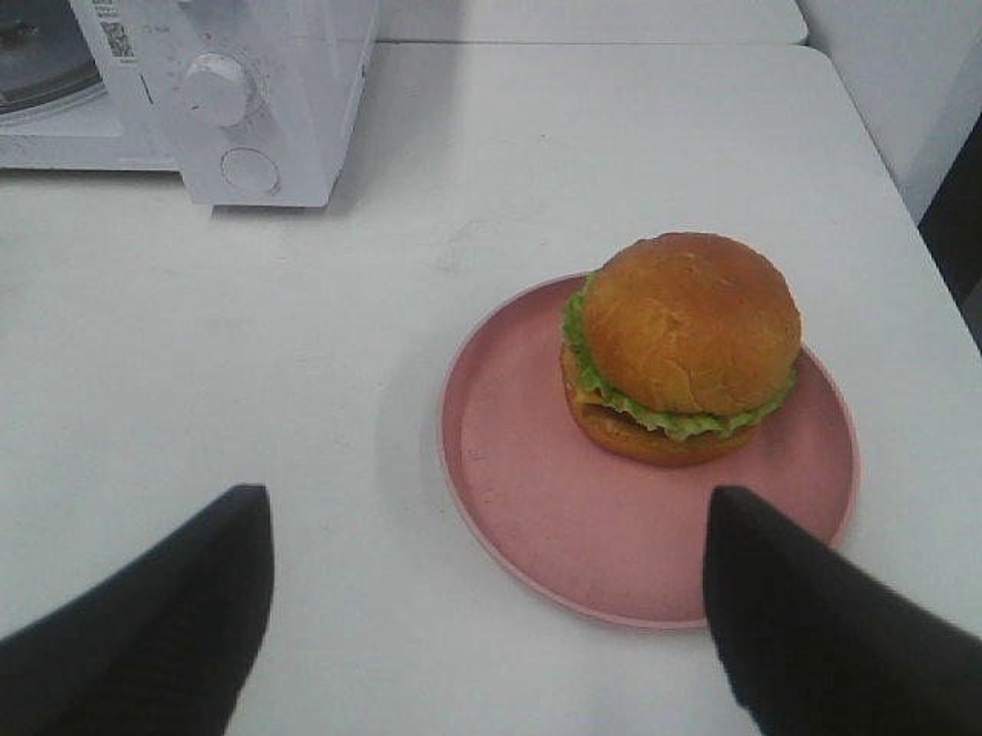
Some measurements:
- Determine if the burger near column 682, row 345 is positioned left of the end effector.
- No.
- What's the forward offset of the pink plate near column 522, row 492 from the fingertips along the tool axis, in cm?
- 23 centimeters.
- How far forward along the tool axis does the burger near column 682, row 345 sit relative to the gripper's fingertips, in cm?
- 21 centimeters.
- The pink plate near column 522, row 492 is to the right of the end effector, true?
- Yes.
